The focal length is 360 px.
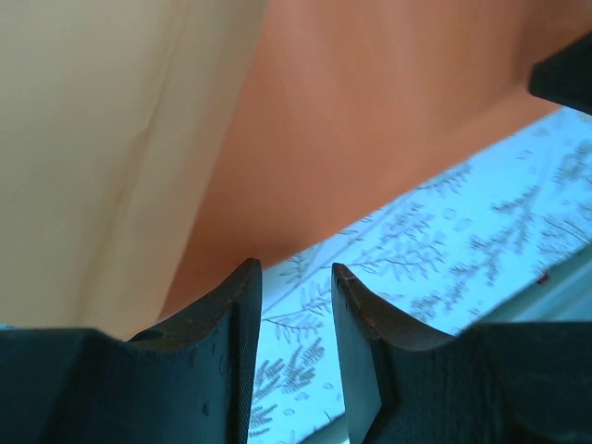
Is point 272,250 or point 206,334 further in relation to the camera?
point 272,250

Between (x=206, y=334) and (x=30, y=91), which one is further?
(x=30, y=91)

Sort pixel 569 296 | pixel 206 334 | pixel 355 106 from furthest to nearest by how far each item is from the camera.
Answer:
pixel 569 296
pixel 355 106
pixel 206 334

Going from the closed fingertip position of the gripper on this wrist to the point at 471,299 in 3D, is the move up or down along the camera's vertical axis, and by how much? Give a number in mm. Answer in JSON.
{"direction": "down", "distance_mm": 27}

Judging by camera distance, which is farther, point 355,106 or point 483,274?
point 483,274

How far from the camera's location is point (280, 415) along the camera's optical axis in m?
0.192

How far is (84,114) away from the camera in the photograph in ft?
0.489

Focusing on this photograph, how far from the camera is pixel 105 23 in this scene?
0.480 feet

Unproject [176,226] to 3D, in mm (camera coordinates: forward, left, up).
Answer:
(165, 53, -2)

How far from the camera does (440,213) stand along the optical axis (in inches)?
7.84

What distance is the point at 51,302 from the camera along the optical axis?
0.156 m

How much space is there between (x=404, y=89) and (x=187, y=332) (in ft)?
0.527

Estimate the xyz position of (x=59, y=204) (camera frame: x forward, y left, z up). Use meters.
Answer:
(0.151, 0.098, 0.007)

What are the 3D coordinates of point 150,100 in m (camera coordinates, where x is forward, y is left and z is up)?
(0.155, 0.061, 0.052)

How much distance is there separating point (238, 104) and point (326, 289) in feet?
0.329

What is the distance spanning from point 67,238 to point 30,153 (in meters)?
0.038

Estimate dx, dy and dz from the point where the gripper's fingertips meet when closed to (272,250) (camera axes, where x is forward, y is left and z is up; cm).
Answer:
(2.9, 1.1, 0.5)

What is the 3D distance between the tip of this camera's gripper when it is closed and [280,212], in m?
0.037

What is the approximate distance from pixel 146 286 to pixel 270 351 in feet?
0.229

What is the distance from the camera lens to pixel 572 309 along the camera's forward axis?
23.5cm

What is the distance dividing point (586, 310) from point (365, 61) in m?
0.220

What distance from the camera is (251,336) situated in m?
0.121

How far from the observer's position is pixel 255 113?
16.7 centimetres

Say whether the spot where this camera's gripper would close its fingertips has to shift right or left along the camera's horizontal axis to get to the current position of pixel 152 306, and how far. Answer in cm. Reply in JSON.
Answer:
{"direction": "left", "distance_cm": 6.6}

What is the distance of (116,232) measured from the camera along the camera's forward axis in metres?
0.159

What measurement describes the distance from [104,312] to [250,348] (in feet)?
0.272

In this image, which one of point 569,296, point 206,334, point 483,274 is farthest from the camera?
point 569,296
